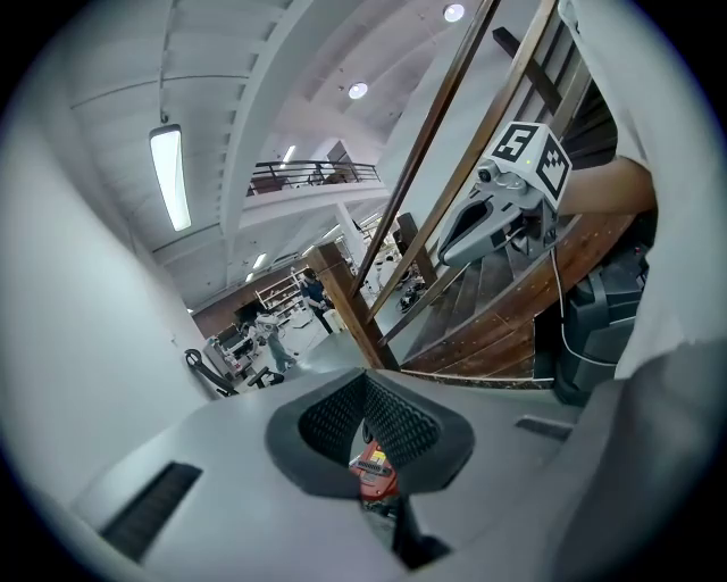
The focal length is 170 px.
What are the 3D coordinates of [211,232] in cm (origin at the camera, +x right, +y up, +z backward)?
(-237.4, 86.6, -209.5)

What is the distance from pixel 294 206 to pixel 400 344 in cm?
311.7

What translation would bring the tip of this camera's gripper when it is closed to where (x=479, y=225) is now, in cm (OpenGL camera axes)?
(12.9, 12.6, -6.2)

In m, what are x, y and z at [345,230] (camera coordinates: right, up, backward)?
(-0.436, 1.419, -4.085)

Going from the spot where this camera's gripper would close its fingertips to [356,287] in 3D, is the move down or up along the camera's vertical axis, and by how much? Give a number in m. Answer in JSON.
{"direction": "up", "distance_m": 0.058}

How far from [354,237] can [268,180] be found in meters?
2.321

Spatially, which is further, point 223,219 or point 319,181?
point 319,181

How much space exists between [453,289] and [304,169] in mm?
4154

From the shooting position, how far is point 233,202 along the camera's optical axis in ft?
5.364

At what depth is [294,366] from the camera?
8.609 feet

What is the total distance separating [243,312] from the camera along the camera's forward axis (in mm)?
5488

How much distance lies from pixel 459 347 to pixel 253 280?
7075 millimetres

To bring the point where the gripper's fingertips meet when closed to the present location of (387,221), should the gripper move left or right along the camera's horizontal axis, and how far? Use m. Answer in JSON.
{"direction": "right", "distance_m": 0.103}

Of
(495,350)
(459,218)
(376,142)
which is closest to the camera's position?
(459,218)

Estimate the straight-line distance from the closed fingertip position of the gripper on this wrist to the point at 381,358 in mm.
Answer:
1273

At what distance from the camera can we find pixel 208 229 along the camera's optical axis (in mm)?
2052

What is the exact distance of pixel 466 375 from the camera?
3.309ft

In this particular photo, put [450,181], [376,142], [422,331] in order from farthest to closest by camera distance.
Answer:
[376,142] > [422,331] > [450,181]

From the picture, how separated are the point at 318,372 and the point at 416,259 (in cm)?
201.1

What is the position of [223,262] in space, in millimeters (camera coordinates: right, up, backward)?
(-3648, 668, -3704)

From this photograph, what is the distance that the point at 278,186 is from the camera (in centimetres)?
314.3

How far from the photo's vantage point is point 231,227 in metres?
2.120

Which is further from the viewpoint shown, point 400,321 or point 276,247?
point 276,247

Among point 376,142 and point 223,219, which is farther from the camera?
point 376,142

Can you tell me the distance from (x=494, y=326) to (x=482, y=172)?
2.828 ft

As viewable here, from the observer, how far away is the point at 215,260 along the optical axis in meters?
3.328

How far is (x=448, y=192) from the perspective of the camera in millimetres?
551
